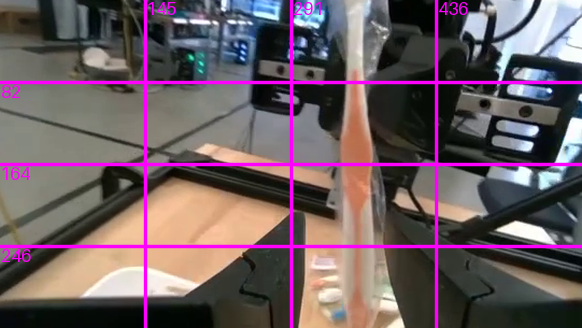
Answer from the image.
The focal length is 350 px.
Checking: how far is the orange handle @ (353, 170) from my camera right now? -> 0.4 feet
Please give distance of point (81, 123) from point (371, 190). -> 11.3 feet
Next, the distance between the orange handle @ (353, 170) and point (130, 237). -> 1.4 feet
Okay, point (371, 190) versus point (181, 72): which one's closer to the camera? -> Point (371, 190)
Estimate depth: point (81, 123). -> 10.0 feet
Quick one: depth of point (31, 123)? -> 9.4 feet
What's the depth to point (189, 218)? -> 1.7 feet
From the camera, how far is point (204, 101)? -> 13.9 feet
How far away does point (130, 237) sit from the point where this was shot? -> 1.5 feet
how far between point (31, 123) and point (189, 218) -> 10.0 feet
